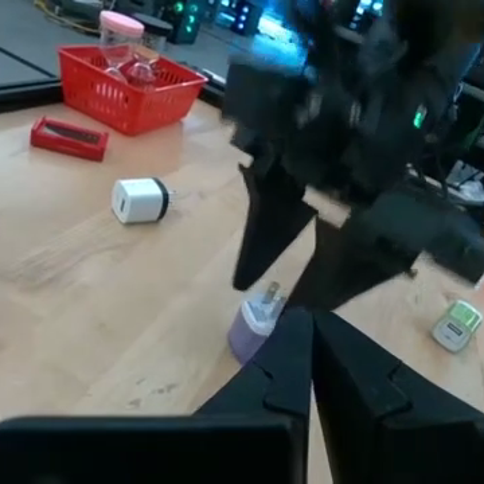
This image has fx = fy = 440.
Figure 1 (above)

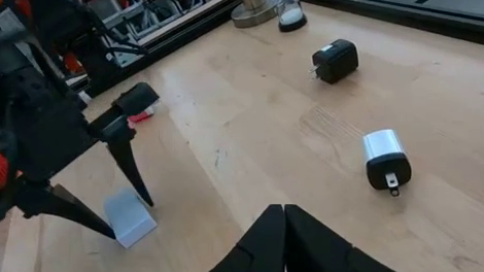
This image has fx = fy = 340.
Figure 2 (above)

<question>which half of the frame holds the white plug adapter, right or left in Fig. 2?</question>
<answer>right</answer>
